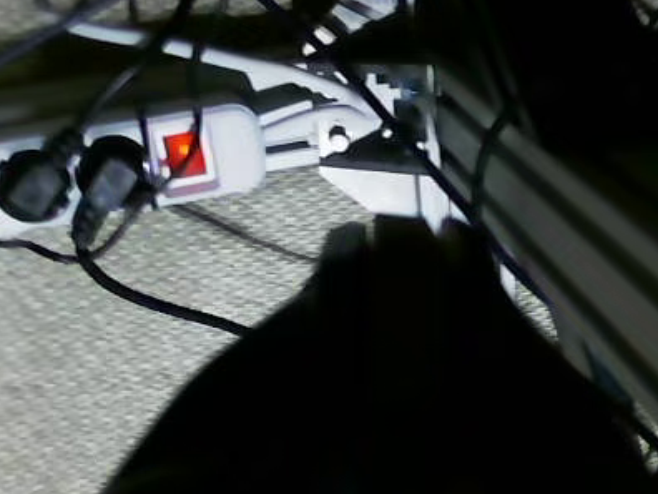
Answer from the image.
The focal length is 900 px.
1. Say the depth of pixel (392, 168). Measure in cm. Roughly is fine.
44 cm
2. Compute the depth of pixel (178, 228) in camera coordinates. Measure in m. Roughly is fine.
0.50 m
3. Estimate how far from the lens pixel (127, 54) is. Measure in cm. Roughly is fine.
46 cm
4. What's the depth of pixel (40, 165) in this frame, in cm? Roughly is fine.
41 cm
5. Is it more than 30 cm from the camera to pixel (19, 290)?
yes
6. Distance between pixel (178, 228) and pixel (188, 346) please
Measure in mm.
73 mm
